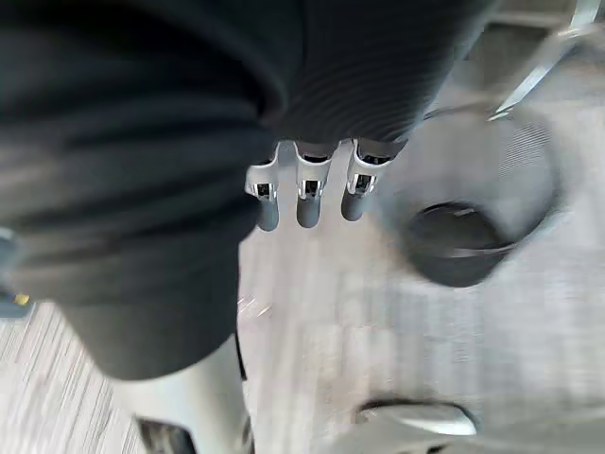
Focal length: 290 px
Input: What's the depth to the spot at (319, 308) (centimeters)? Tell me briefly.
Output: Estimated at 59.5cm.
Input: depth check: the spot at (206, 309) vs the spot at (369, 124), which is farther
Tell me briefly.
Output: Farther: the spot at (369, 124)
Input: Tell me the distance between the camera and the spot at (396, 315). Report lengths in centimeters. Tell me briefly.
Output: About 53.4cm.
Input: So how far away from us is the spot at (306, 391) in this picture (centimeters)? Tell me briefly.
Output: 55.7cm or so.
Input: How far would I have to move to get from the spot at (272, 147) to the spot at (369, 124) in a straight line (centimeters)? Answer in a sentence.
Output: My estimate is 3.0cm.
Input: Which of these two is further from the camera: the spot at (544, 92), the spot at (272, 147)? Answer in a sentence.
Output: It would be the spot at (544, 92).
